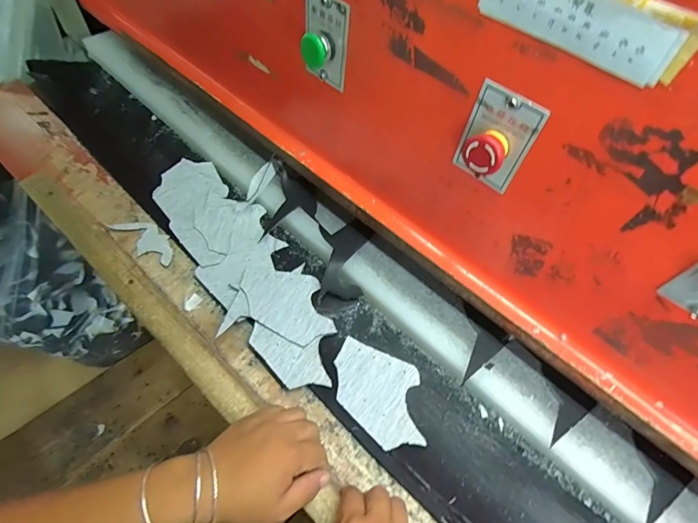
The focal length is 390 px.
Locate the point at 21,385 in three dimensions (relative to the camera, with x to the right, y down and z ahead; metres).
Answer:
(-1.097, 0.414, 1.291)

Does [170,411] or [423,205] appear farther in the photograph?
[170,411]

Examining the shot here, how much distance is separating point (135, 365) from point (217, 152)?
3.117ft

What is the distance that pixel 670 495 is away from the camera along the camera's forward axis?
1.346 ft

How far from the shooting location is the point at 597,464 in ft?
1.38

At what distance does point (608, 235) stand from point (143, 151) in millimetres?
683

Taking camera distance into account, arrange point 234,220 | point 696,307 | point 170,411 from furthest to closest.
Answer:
point 170,411 > point 234,220 > point 696,307

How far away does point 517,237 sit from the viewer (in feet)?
1.30

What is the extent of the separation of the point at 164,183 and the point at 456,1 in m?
0.49

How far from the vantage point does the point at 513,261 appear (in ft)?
1.37

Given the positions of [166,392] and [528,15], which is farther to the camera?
[166,392]

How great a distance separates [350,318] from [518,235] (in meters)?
0.24

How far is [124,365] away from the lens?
4.135 feet

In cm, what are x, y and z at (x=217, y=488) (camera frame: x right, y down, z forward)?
(-10.6, 18.4, 31.2)

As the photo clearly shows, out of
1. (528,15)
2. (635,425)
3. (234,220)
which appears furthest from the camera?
(234,220)

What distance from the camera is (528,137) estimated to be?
1.067 ft

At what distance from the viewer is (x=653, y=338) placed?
1.179ft

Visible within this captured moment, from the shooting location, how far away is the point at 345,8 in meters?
0.37

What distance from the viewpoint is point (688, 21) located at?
0.22 m

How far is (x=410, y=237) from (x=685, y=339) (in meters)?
0.29

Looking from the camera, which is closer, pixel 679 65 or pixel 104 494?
pixel 679 65

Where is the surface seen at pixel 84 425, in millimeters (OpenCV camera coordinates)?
(-787, 488, 1145)
